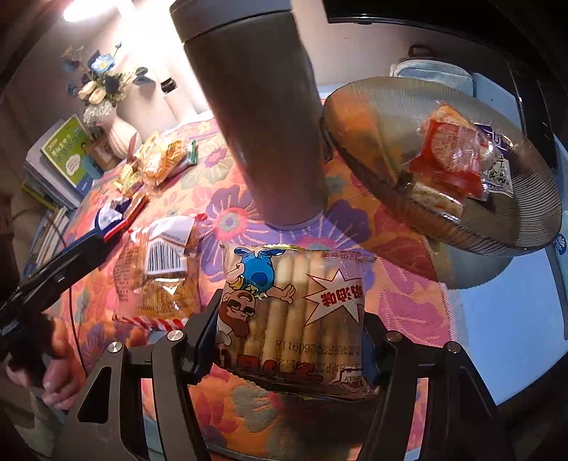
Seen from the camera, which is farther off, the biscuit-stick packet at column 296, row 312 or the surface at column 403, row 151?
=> surface at column 403, row 151
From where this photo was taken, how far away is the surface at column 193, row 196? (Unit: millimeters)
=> 267
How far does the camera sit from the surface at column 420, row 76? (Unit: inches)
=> 10.4
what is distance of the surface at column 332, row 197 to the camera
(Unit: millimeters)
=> 201
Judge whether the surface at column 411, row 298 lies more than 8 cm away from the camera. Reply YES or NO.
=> YES
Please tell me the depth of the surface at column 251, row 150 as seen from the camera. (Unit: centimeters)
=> 13.1
